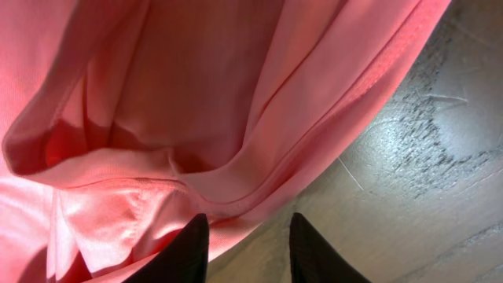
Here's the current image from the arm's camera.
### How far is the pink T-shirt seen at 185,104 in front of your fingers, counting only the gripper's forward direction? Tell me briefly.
Estimated 2.2 cm.

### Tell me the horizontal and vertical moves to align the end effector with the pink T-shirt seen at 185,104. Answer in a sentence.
Move 2.4 cm to the left and 4.3 cm up to align with the pink T-shirt seen at 185,104.

